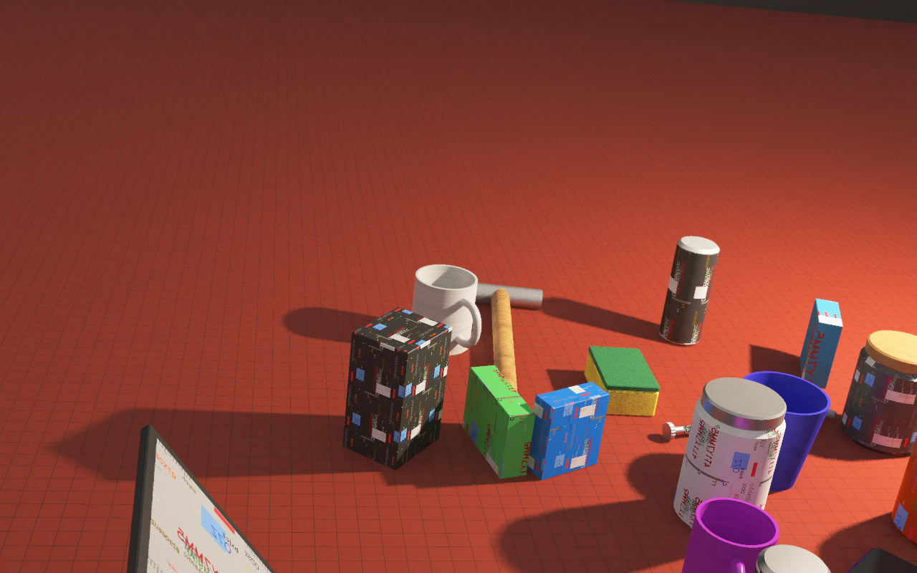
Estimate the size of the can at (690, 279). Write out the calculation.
Physical size ≈ 14.1 cm
Endpoints: (677, 345), (700, 237)
Size in the image = √((700 - 677)² + (345 - 237)²) = 110 px
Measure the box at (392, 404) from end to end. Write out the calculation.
Physical size ≈ 15.6 cm
Endpoints: (385, 466), (404, 309)
Size in the image = √((404 - 385)² + (466 - 309)²) = 158 px
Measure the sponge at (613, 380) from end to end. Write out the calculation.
Physical size ≈ 8.4 cm
Endpoints: (587, 379), (657, 383)
Size in the image = √((657 - 587)² + (383 - 379)²) = 70 px
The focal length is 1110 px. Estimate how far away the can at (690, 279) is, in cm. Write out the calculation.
Depth = focal length · physical size / size in the image = 1110 · 14.1 / 110 = 142.3 cm
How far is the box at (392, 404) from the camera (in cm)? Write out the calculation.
Depth = focal length · physical size / size in the image = 1110 · 15.6 / 158 = 109.6 cm
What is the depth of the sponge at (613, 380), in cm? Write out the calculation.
Depth = focal length · physical size / size in the image = 1110 · 8.4 / 70 = 133.2 cm
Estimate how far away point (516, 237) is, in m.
1.722
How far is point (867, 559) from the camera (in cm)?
103.3
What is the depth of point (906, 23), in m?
4.357
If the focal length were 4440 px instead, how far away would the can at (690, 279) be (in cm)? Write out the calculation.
Depth = focal length · physical size / size in the image = 4440 · 14.1 / 110 = 569.1 cm
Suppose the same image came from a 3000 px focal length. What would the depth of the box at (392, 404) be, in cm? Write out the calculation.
Depth = focal length · physical size / size in the image = 3000 · 15.6 / 158 = 296.2 cm
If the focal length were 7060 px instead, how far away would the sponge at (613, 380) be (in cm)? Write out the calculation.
Depth = focal length · physical size / size in the image = 7060 · 8.4 / 70 = 847.2 cm
